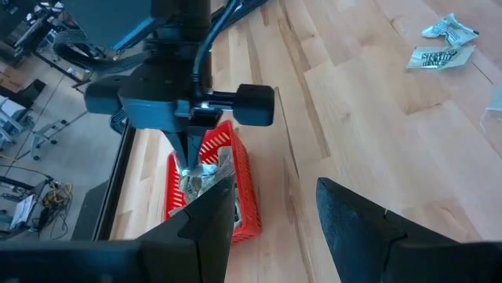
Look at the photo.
For the fingers to line up with the red basket at pixel (220, 137), the hand should shift 5.6 cm left.
